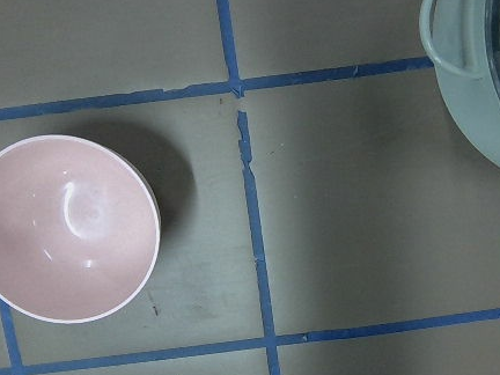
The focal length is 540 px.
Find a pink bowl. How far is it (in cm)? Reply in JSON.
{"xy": [64, 218], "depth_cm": 46.7}
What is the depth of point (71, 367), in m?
0.51
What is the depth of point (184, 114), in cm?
46.7
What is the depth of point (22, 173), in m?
0.42
